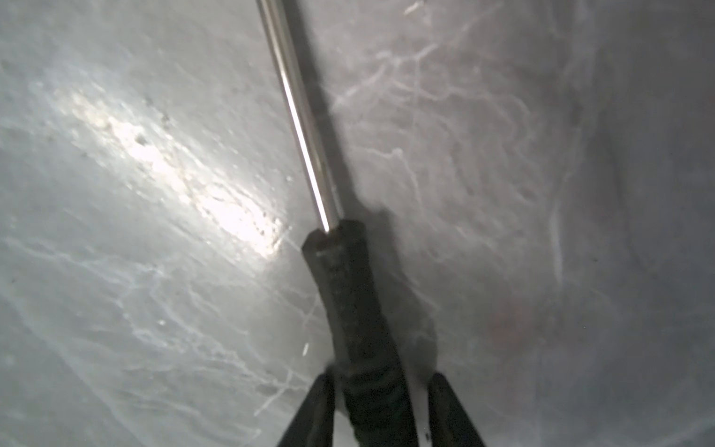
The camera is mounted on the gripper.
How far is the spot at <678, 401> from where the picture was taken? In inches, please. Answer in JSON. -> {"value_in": 3.9}
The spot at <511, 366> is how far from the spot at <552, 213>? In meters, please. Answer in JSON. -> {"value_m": 0.046}
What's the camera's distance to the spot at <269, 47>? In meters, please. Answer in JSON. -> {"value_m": 0.067}
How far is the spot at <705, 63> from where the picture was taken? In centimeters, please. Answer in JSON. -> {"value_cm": 6.7}
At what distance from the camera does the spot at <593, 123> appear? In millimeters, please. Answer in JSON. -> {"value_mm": 72}
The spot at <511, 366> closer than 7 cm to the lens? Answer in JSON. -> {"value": false}
